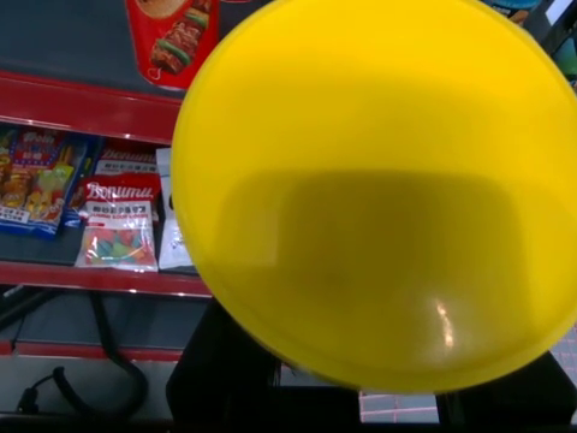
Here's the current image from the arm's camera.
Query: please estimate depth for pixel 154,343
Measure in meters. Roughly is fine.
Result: 1.02m
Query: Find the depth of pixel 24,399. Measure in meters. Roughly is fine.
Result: 0.97m
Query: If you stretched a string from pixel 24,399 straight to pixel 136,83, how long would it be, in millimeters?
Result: 966mm
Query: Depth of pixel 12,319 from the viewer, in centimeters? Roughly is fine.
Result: 98cm
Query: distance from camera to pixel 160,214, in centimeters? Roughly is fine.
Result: 72cm
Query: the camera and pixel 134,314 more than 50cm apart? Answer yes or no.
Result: Yes
